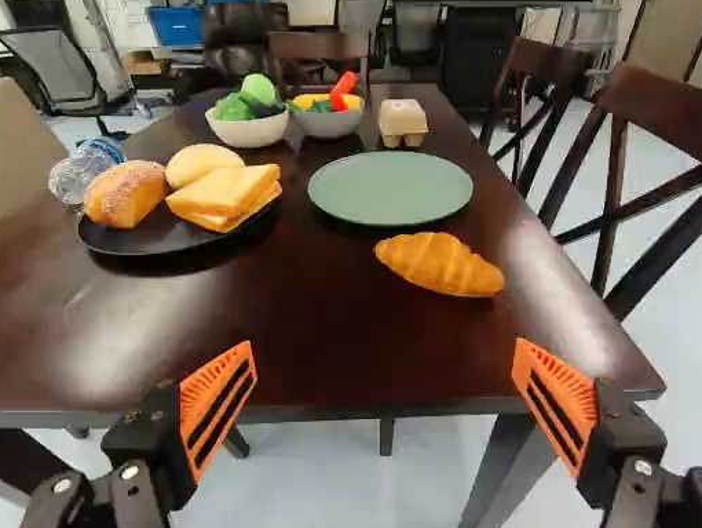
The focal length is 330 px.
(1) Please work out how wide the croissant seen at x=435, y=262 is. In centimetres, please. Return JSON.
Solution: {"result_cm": 6.1}
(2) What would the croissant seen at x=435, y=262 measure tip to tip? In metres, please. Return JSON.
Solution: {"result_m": 0.137}
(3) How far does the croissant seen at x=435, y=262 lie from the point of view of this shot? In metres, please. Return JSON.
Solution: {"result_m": 0.328}
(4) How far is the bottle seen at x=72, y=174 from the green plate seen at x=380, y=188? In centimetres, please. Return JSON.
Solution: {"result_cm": 44.8}
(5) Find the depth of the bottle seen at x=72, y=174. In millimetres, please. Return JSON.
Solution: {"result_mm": 466}
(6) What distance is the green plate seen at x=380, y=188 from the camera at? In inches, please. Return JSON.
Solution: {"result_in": 20.6}
